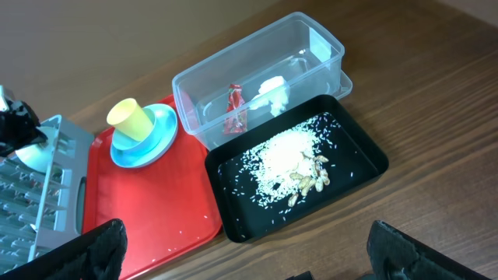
Measured at the fingertips, my distance to the black tray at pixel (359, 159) is thirty-seven centimetres.
The approach depth from the fingertips to the small red wrapper is about thirty-six centimetres.
Relative to the gripper, the small red wrapper is on the left.
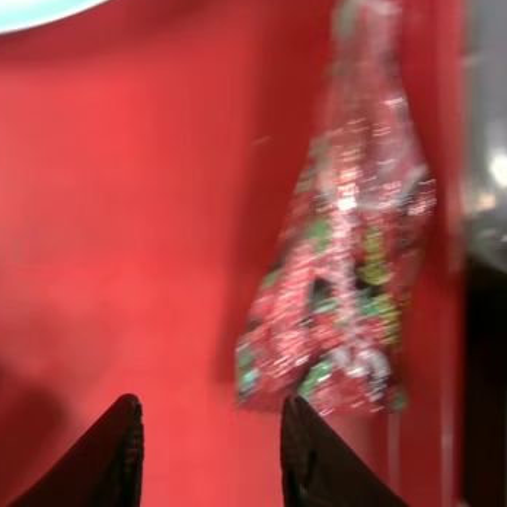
Measured at the fingertips, my distance to the red tray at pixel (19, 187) is nine centimetres.
